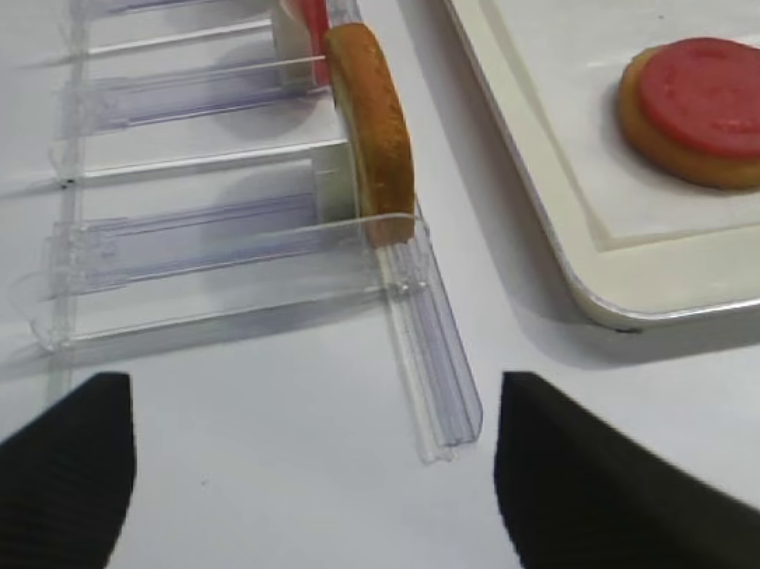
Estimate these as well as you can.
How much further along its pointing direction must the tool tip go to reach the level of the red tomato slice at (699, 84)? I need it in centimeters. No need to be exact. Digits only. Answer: 26
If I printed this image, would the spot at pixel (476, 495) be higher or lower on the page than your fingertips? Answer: lower
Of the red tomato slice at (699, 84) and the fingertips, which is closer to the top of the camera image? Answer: the red tomato slice at (699, 84)
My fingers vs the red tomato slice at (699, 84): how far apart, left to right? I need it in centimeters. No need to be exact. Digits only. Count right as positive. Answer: +20
